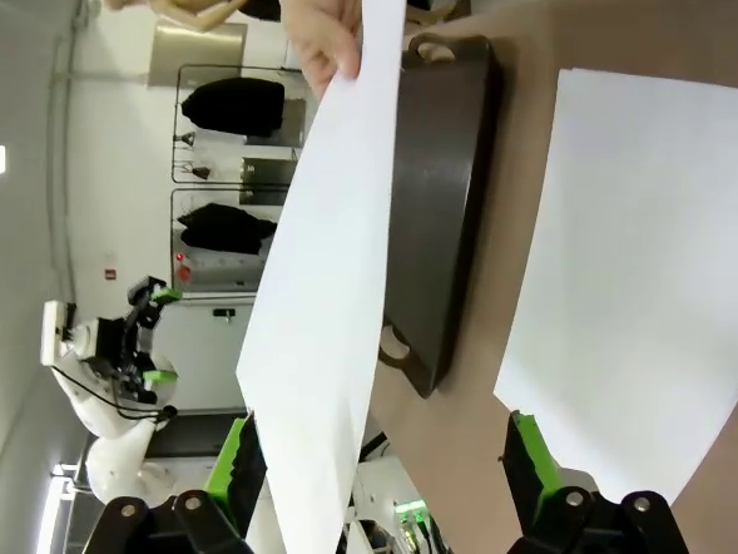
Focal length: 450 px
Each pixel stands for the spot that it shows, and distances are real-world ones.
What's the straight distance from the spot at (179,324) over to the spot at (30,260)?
About 1.75 meters.
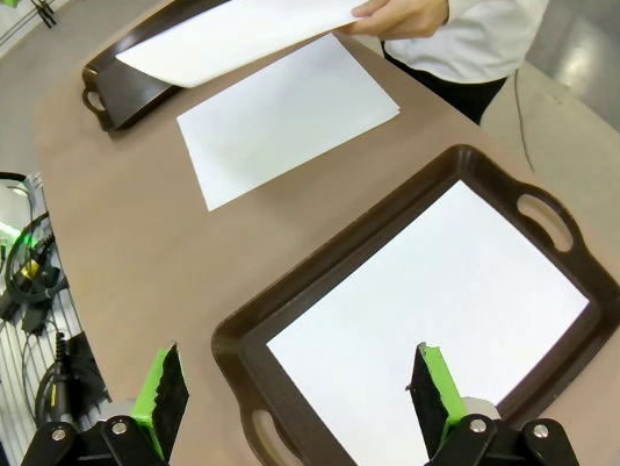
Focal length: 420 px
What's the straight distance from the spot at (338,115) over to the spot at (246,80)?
About 0.19 meters.
